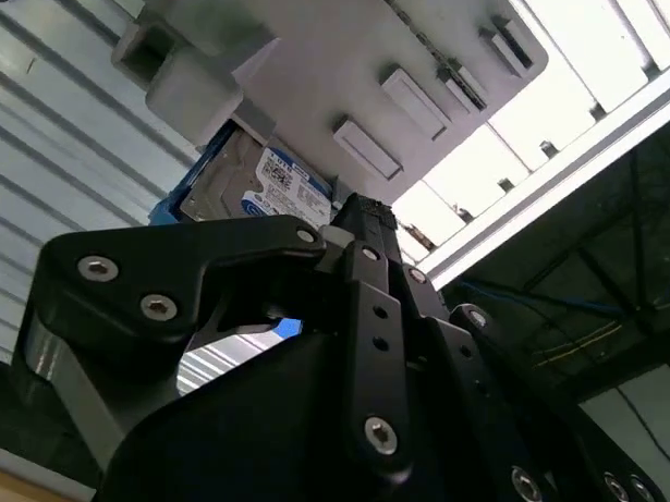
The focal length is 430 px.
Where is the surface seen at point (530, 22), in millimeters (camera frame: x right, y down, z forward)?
(128, -150, 279)

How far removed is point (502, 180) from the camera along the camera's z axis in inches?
13.43

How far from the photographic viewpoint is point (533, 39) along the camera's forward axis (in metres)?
0.260

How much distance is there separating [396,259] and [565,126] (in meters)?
0.259

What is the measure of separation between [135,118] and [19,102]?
0.086m

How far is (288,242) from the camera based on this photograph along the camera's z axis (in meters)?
0.105

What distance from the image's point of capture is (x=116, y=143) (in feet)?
1.085

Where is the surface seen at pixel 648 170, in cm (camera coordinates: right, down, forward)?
(87.1, -22.4, 117.9)

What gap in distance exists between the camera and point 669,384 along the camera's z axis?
4.691 feet

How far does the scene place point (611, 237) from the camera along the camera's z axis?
1273mm

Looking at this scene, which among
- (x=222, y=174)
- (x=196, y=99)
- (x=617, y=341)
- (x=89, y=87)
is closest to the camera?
(x=196, y=99)

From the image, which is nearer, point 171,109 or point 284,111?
point 171,109

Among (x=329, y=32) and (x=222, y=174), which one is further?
(x=329, y=32)

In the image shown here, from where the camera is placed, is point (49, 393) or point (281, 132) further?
point (281, 132)

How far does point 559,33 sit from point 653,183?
46.58 inches

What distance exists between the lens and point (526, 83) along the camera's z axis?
0.961 ft

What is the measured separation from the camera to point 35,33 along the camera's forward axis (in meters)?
0.290

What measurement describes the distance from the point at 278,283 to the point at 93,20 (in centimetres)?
28.2

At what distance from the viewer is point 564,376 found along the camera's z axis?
1570 mm

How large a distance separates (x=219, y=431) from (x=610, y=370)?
178.9cm

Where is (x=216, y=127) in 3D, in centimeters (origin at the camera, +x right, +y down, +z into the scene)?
(-4.9, -5.1, 17.8)

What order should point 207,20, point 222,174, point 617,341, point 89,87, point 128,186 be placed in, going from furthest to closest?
1. point 617,341
2. point 128,186
3. point 89,87
4. point 207,20
5. point 222,174

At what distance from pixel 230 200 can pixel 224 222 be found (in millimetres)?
119
